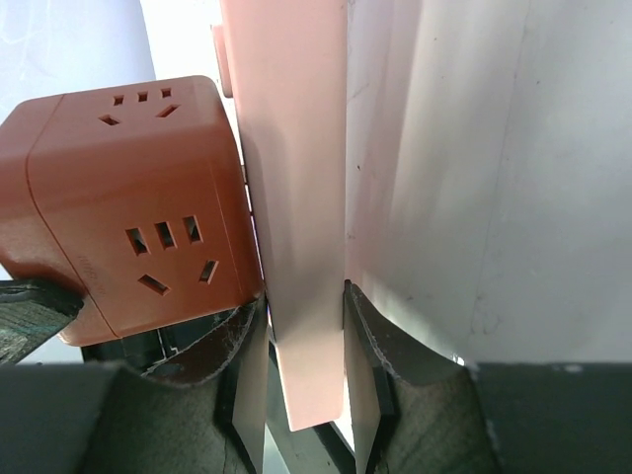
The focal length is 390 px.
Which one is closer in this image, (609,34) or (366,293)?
(609,34)

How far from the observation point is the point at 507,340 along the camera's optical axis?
10.0 cm

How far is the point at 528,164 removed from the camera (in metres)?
0.08

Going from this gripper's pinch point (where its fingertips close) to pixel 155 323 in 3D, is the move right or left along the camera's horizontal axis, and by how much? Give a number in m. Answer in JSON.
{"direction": "left", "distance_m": 0.043}

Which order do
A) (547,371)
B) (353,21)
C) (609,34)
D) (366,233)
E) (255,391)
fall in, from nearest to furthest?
(547,371) → (609,34) → (255,391) → (353,21) → (366,233)

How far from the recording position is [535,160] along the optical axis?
81mm

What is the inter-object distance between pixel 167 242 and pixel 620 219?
3.79 inches

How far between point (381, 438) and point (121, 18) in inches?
26.58

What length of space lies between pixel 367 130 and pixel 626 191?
79 millimetres

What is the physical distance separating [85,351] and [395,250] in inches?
14.36

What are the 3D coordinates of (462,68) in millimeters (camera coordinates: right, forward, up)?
(36, 92, 41)

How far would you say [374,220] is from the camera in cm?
14.1

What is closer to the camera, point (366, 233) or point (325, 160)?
point (325, 160)

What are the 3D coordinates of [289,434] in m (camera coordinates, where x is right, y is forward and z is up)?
(-0.021, 0.325, -0.166)

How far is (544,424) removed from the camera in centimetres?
3.1

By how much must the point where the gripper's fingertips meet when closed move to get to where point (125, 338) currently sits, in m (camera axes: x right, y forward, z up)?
(-0.186, 0.233, -0.079)

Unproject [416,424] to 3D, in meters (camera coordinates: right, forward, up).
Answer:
(0.014, 0.053, -0.026)

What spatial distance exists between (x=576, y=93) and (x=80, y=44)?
664mm

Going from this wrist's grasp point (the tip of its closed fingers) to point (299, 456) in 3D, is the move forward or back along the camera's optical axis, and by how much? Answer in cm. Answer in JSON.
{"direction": "forward", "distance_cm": 16.2}

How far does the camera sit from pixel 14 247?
8.5 centimetres

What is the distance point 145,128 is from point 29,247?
0.04m

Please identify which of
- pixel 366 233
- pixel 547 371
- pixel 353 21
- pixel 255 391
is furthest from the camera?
pixel 366 233

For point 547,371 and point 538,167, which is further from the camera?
point 538,167

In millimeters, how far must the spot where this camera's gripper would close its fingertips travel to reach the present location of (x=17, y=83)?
615

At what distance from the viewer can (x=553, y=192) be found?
3.13 inches

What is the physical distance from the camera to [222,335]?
9.3 cm

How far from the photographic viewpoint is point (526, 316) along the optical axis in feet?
0.30
